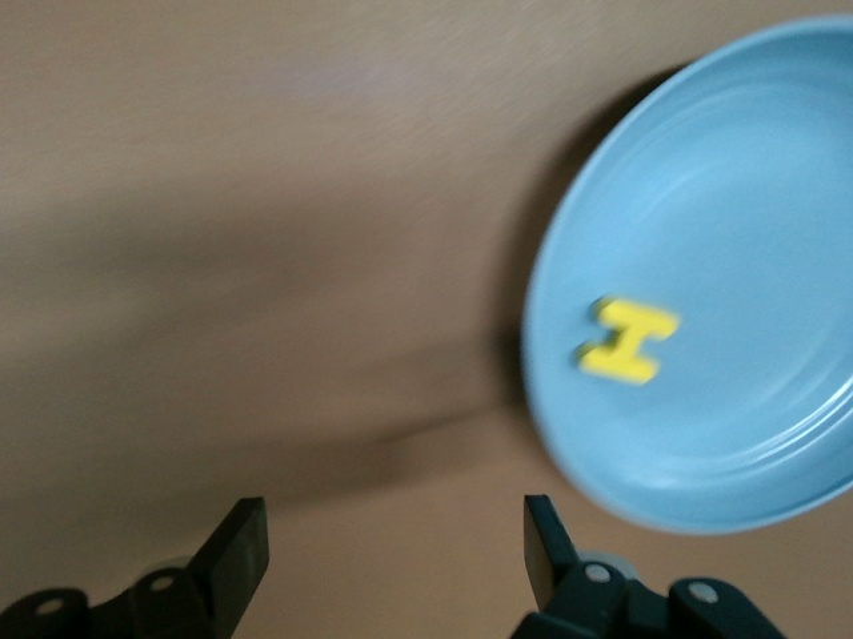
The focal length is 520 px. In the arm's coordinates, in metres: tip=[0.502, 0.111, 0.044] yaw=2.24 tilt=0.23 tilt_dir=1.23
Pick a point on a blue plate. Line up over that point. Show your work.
Blue plate: at (745, 240)
Spot straight below the gripper: (386, 432)
Error right in the picture ≈ 0.144 m
Error up in the picture ≈ 0.075 m
Picture right, in the arm's axes = (cos(yaw), sin(yaw)) = (cos(2.24), sin(2.24)) = (-0.620, 0.784)
Picture up, in the arm's axes = (-sin(yaw), cos(yaw)) = (-0.784, -0.620)
Move = error right × picture right + error up × picture up = 0.144 × (-0.620, 0.784) + 0.075 × (-0.784, -0.620) = (-0.148, 0.066) m
Target = tip + move = (0.502, 0.111) + (-0.148, 0.066) = (0.354, 0.177) m
Distance to move = √((-0.148)² + 0.066²) = 0.162 m
Lined up before moving (within 0.02 m)? 0.162 ≥ 0.02, so no
